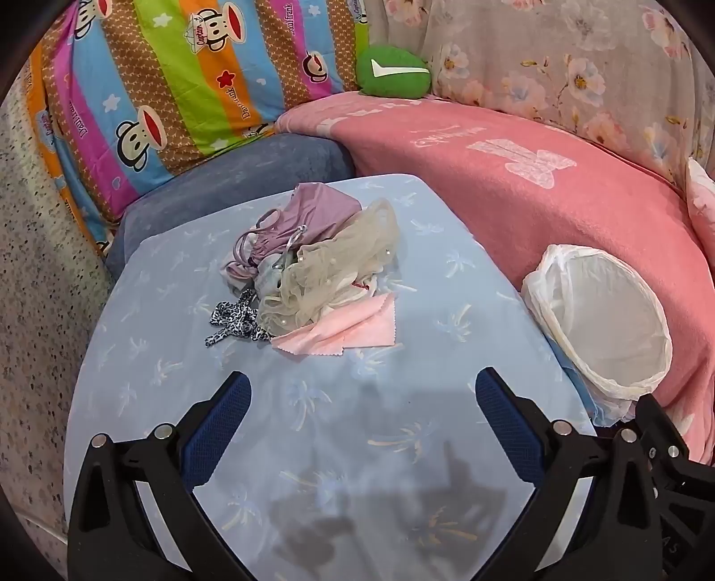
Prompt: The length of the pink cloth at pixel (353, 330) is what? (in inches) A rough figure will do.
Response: Maybe 5 inches.

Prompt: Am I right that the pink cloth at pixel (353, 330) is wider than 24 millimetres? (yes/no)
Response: yes

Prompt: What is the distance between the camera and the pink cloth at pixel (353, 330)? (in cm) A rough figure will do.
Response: About 28 centimetres.

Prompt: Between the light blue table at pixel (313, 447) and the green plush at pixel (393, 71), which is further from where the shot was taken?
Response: Probably the green plush.

